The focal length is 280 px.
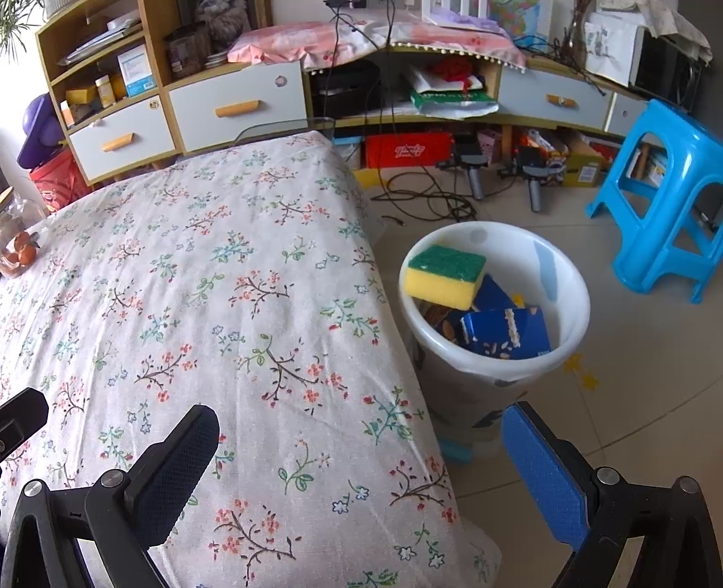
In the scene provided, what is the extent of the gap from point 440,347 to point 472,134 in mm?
906

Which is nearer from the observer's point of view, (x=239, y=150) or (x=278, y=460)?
(x=278, y=460)

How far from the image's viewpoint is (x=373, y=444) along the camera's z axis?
0.645ft

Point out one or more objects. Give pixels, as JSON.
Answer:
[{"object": "yellow-and-green sponge", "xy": [445, 275]}, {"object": "white waste bin", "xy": [573, 289]}, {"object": "blue plastic stool", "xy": [669, 195]}]

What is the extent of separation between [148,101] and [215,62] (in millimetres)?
245

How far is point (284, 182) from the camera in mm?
373

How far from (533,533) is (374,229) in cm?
60.3

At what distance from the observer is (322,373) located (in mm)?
227

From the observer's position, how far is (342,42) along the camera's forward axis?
597 mm

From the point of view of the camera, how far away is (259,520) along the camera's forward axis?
161 mm

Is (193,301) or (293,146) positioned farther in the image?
(293,146)

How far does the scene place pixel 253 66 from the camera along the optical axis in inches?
24.60

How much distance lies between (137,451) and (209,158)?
456 mm

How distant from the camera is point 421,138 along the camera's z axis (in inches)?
34.48

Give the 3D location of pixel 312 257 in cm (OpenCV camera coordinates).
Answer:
(-4.5, -4.6, 29.2)

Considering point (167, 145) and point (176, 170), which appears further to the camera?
point (167, 145)

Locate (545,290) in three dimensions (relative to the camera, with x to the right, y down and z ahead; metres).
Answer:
(0.225, -0.017, 0.316)

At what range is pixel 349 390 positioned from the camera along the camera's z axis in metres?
0.220
